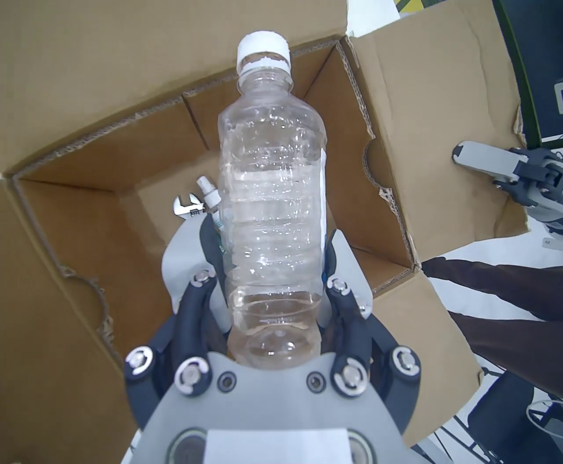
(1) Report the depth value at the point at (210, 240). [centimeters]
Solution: 11.0 centimeters
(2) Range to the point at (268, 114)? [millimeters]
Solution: 95 millimeters
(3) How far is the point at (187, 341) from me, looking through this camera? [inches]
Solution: 2.7 inches
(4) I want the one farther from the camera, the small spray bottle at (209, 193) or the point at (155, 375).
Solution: The small spray bottle at (209, 193)
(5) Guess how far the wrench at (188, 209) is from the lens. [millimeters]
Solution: 294 millimeters
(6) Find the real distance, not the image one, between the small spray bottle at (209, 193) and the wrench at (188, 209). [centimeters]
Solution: 4.0 centimeters
